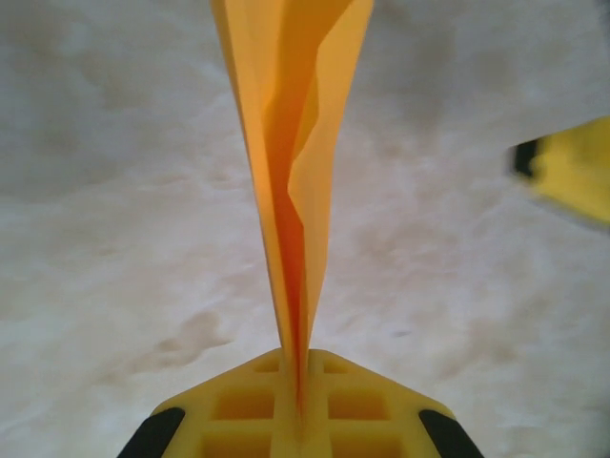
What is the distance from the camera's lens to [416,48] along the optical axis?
1.131 ft

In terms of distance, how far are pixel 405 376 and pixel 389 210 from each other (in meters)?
0.135

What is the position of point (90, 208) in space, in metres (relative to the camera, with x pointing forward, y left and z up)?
(0.229, 0.128, 0.015)

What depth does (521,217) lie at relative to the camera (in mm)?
374

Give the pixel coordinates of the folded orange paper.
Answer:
[296,143]

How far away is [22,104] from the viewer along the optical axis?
0.725 feet

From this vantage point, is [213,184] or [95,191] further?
[213,184]

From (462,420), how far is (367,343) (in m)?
0.118

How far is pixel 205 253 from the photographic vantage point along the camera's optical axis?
252mm

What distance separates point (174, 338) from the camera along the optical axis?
239 mm

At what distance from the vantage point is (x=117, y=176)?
0.776ft

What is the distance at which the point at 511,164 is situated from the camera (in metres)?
0.187

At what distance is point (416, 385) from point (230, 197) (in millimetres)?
212

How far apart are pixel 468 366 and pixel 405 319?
8.0 centimetres

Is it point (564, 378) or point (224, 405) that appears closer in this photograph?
point (224, 405)

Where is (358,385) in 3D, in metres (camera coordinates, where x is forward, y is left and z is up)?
(0.072, -0.012, -0.030)

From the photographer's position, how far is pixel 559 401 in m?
0.366
